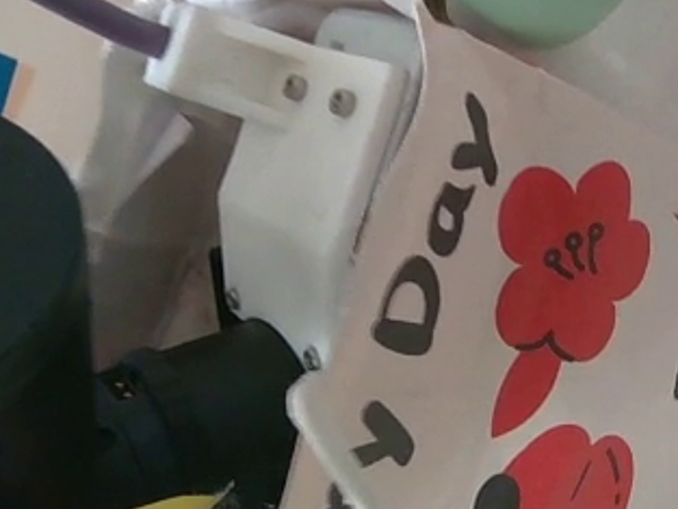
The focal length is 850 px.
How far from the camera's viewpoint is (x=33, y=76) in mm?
807

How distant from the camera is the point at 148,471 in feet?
0.475

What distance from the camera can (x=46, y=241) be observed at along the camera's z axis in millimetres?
117

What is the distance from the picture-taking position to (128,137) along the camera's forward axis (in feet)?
0.659

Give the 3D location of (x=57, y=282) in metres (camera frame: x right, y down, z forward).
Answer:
(-0.035, 0.004, 0.114)

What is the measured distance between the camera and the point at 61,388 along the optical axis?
0.391 ft

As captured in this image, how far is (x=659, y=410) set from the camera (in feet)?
0.547

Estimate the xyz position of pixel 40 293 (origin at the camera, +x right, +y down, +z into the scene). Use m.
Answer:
(-0.037, 0.005, 0.112)

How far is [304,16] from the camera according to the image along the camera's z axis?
0.176m

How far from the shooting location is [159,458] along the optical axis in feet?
0.474

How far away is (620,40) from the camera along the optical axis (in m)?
0.423

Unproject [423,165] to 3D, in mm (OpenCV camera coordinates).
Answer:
(12, -13, 123)
